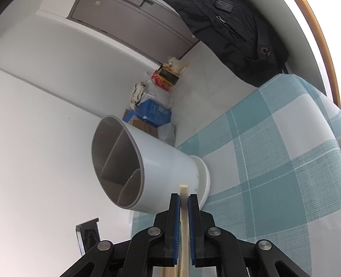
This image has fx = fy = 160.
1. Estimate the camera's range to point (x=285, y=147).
15.6 centimetres.
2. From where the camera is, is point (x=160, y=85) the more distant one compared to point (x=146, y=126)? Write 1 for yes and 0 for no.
1
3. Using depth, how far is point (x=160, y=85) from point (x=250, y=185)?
189.2 centimetres.
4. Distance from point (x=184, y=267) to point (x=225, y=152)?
19.0 centimetres.
